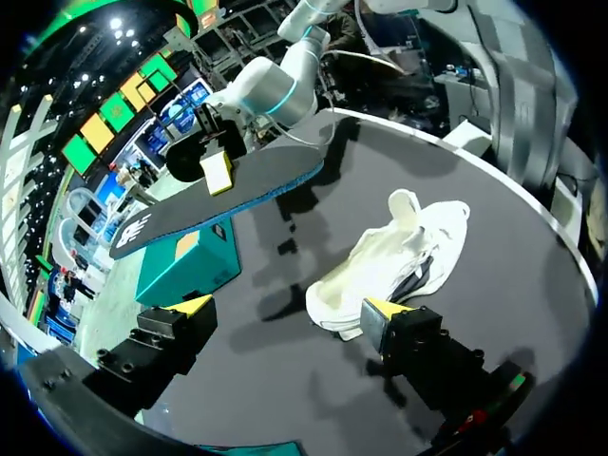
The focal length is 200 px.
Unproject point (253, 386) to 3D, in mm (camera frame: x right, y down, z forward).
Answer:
(-82, 291, 278)

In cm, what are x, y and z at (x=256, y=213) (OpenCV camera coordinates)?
(-12.4, -4.3, 58.7)

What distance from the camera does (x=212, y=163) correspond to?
16.8 cm

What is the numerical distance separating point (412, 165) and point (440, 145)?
0.406ft

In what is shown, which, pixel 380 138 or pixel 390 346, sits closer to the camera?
pixel 390 346

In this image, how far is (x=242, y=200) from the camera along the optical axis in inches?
5.62

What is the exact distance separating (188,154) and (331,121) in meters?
0.71

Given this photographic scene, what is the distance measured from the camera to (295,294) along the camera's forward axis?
1.203 ft

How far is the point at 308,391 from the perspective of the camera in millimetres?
240

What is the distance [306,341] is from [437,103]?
2.43m

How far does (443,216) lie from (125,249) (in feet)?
1.33

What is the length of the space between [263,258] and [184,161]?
0.959 feet

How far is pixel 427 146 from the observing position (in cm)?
42.6

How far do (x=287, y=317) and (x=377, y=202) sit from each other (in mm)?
295

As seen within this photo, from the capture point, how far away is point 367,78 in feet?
7.00

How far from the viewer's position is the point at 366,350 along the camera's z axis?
0.25 m

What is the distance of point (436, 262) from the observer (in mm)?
228

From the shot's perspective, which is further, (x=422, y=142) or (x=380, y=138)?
(x=380, y=138)

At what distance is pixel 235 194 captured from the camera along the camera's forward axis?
151mm

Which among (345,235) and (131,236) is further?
(345,235)

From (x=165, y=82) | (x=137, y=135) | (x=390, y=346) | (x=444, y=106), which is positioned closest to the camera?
(x=390, y=346)

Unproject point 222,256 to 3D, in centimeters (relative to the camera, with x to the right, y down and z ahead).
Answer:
(-16.9, 6.6, 42.8)

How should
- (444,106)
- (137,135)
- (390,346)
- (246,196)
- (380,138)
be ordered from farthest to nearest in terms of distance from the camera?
(137,135), (444,106), (380,138), (246,196), (390,346)
